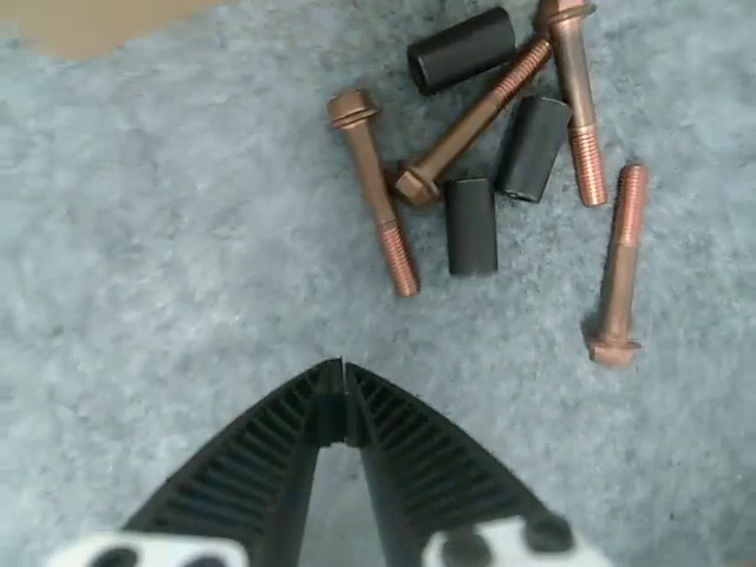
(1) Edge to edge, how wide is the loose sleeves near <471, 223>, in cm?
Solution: 1.7
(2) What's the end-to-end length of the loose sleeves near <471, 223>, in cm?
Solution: 3.4
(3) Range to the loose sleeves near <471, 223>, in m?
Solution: 0.189
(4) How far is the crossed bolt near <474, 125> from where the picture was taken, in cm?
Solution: 18.9
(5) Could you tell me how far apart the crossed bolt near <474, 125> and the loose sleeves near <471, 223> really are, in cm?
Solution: 3.5
